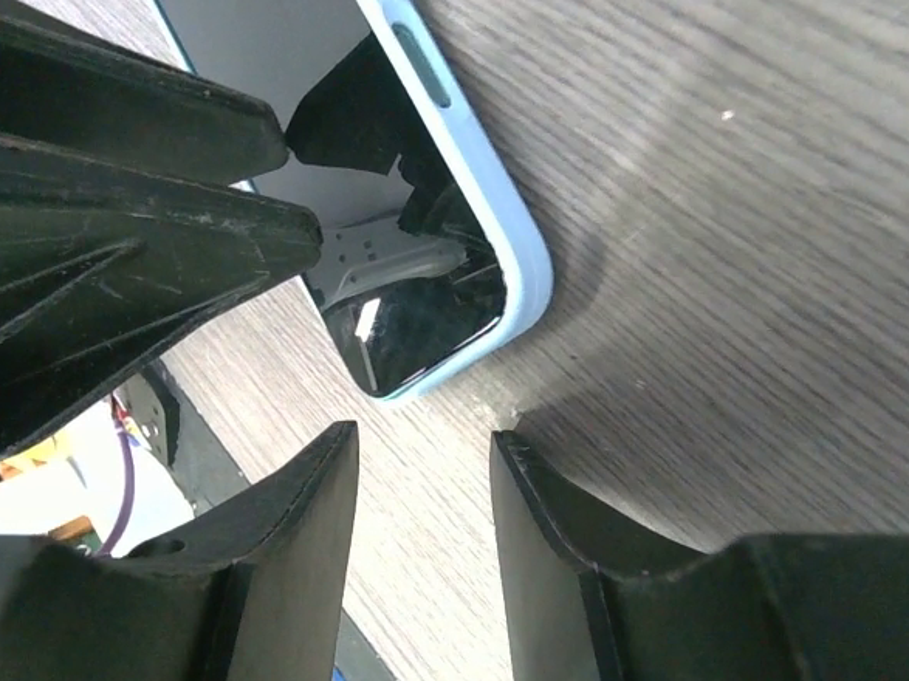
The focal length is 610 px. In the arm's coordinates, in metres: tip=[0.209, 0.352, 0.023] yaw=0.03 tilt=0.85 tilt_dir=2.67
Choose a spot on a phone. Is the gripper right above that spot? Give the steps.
Phone: at (434, 271)
Where the gripper would land: (466, 419)
Error right in the picture ≈ -0.002 m
Error up in the picture ≈ 0.042 m
Picture right, in the arm's axes = (cos(yaw), sin(yaw)) = (cos(0.03), sin(0.03)) = (1.000, 0.030)
Picture up, in the arm's axes = (-sin(yaw), cos(yaw)) = (-0.030, 1.000)
Move = error right × picture right + error up × picture up = -0.002 × (1.000, 0.030) + 0.042 × (-0.030, 1.000) = (-0.003, 0.042) m
Target = tip + move = (0.209, 0.352) + (-0.003, 0.042) = (0.206, 0.394) m
Length of the move = √((-0.003)² + 0.042²) = 0.042 m
Lined up (within 0.02 m)? 0.042 ≥ 0.02, so no
